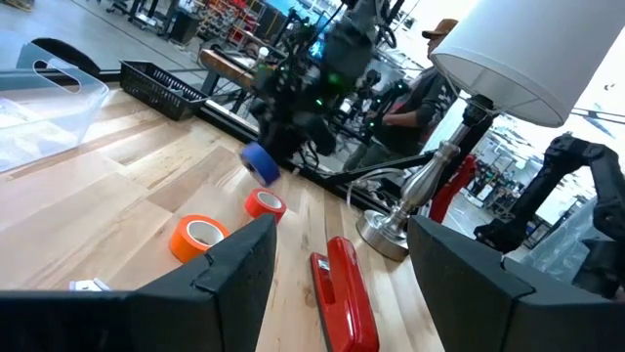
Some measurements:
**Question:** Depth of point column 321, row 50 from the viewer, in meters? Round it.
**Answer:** About 0.41 m.

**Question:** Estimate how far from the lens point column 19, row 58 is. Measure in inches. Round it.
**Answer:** Roughly 18 in from the viewpoint.

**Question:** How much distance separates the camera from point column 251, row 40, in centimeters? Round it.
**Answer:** 421 cm, roughly.

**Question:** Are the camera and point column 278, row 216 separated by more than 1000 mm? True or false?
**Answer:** false

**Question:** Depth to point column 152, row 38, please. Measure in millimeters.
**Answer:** I'd estimate 4226 mm.

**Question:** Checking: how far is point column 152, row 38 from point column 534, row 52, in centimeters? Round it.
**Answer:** They're about 485 cm apart.

